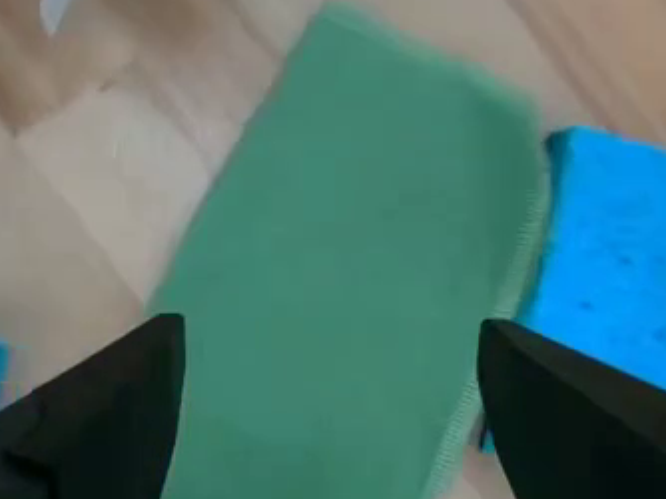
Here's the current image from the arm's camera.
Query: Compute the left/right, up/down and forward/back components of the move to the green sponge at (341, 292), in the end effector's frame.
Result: 1.1 cm right, then 3.0 cm down, then 8.2 cm forward
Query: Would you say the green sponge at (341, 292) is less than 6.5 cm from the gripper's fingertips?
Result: No
